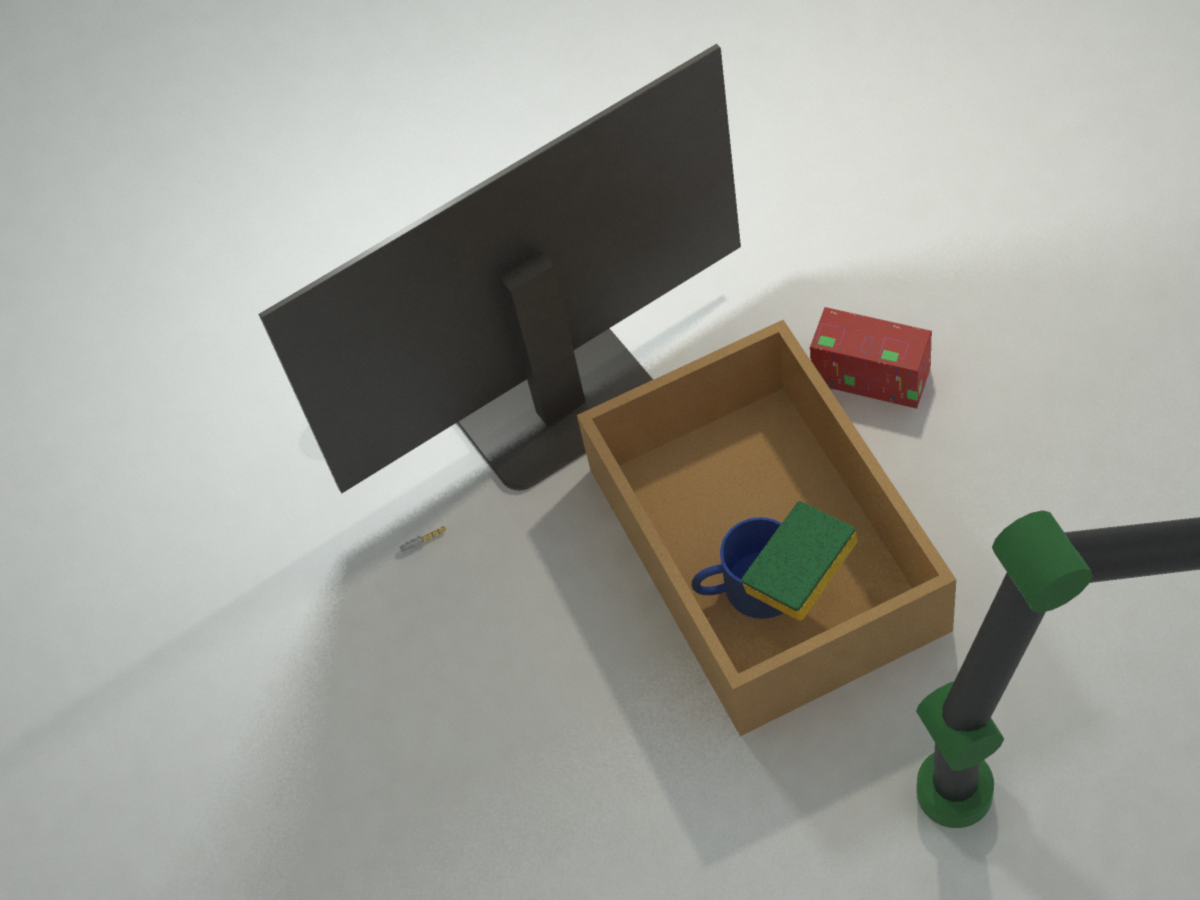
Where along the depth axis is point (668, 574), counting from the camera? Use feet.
6.9
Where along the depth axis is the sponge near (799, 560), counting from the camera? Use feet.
6.9
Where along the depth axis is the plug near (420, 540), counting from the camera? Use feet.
7.5
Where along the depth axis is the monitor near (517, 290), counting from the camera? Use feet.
7.0
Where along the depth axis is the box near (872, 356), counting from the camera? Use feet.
7.5
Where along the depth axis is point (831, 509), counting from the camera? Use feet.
7.4
